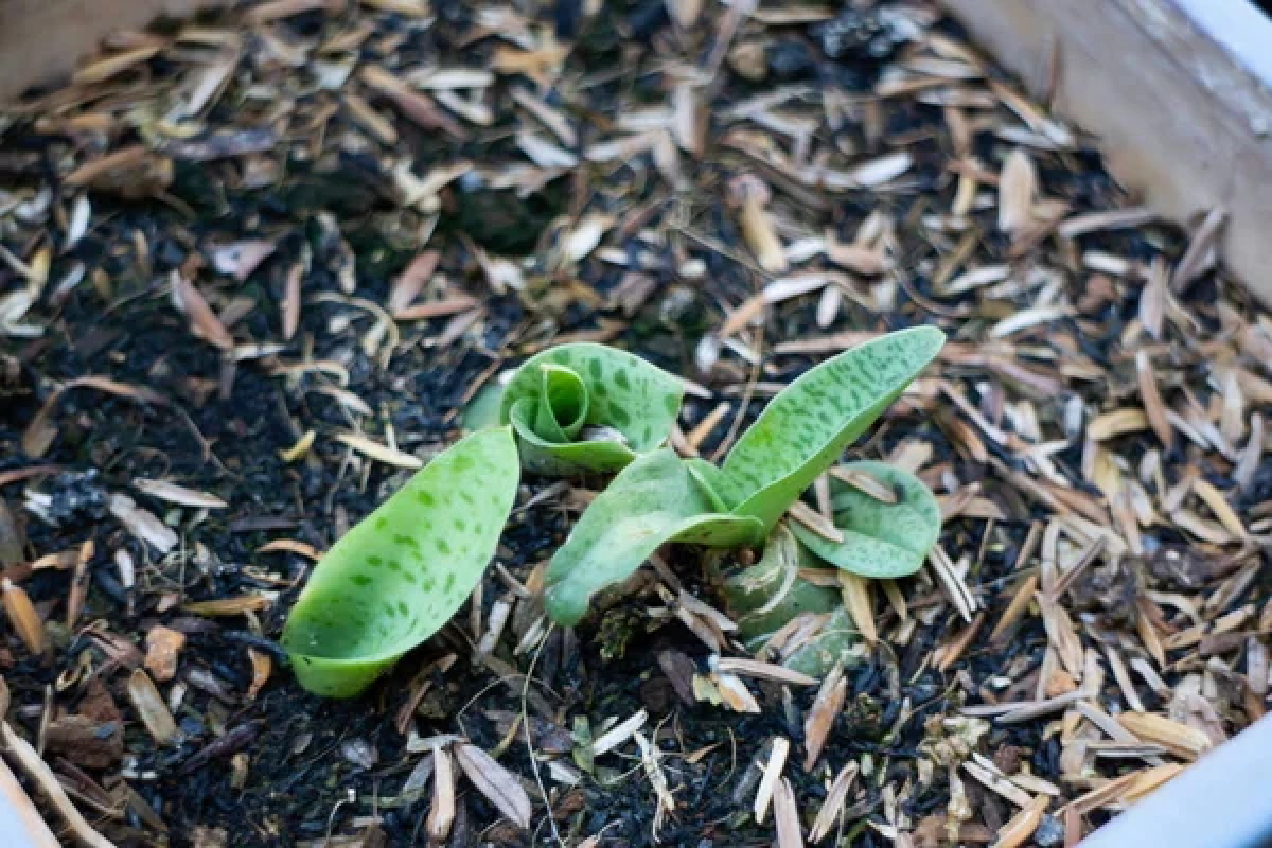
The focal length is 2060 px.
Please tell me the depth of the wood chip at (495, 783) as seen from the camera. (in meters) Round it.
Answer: It's roughly 0.19 m from the lens.
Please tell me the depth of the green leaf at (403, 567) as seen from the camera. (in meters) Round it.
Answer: It's roughly 0.19 m from the lens.
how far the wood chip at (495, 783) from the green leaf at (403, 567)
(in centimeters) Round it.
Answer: Straight line: 2 cm.
